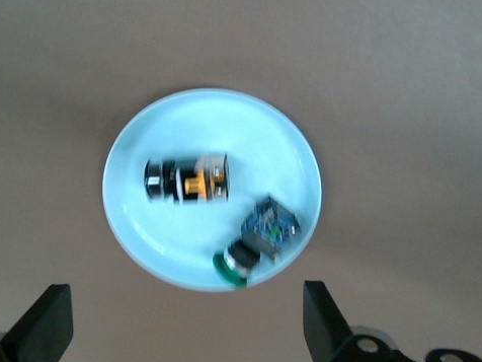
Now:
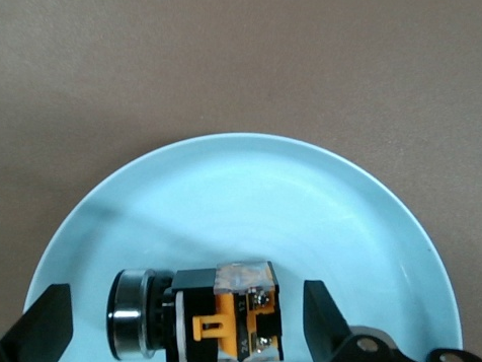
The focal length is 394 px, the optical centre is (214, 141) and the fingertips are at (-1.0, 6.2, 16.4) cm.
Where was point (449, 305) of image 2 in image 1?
[317, 177]
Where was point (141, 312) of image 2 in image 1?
[160, 178]
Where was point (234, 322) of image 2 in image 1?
[204, 184]
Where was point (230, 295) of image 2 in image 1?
[202, 171]
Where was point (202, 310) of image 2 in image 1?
[189, 176]
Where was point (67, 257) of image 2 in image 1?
[121, 152]
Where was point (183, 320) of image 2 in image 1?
[180, 182]
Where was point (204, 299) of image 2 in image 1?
[190, 173]
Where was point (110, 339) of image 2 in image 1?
[147, 190]
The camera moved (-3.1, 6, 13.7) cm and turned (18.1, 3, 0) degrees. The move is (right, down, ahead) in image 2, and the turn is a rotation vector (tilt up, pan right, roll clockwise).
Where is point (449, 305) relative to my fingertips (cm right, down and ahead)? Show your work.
Same point in image 1: (317, 177)
Lens distortion: small
Without the rotation = (317, 177) rotated by (-18.1, -3, 0) degrees = (303, 309)
Shift in x = 303 − 449 = -146 px
Pixels from centre = 303 − 214 = 89 px
Depth = (focal length × move right − pixels from centre × move ahead) / shift = (394 × (-3.1) − 89 × 13.7) / (-146) = (-1221.4 − 1219.3) / (-146) = -2440.7 / (-146) = 16.7 cm
Right of the camera ≈ 10.1 cm
Down from the camera ≈ 7.1 cm
Offset = (right, down, depth) − fingertips = (10.1, 7.1, 16.7) − (-1.0, 6.2, 16.4) = (11.1, 0.9, 0.3) cm
Would closing now pinch that exact spot? no
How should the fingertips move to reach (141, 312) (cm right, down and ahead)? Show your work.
Same point in image 1: (160, 178)
Lens distortion: small
Without the rotation = (160, 178) rotated by (-18.1, -3, 0) degrees = (133, 313)
Shift in x = 133 − 141 = -8 px, too small to triangulate
Depth by eye ≈ 14.9 cm
Right of the camera = (x − centre x) × depth / focal length = (141 − 214) × 14.9 / 394 = -2.8 cm
Down from the camera = (y − centre y) × depth / focal length = (312 − 141) × 14.9 / 394 = 6.5 cm
Offset = (right, down, depth) − fingertips = (-2.8, 6.5, 14.9) − (-1.0, 6.2, 16.4) = (-1.8, 0.3, -1.5) cm
Would closing now pinch that exact spot? yes
